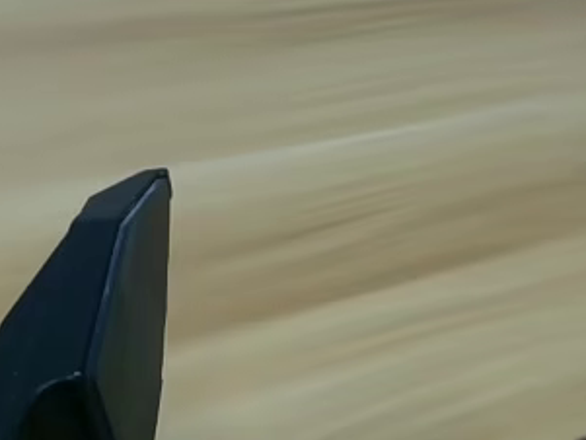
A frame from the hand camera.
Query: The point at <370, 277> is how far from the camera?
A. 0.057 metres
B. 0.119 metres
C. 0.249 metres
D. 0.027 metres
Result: C
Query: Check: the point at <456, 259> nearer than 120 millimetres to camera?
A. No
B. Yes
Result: A
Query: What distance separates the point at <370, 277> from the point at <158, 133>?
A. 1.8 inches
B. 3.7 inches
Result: B
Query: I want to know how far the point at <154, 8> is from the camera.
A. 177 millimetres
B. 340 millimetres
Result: B
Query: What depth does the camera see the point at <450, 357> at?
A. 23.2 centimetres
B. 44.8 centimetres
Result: A
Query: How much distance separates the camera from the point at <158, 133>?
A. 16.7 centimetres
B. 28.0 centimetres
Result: B
